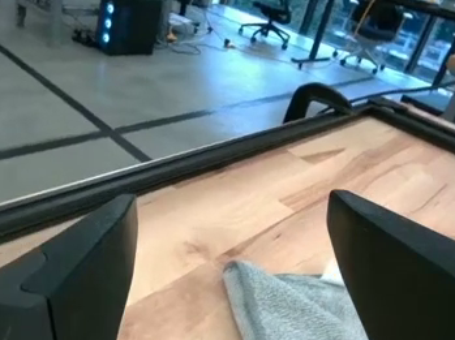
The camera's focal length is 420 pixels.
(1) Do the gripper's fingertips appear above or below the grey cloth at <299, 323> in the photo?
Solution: Above.
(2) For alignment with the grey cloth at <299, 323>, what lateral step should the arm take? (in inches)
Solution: Right: 2.3 in.
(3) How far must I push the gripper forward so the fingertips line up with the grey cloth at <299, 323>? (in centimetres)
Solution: Approx. 11.6 cm.
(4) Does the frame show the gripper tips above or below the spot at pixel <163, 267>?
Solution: Above.
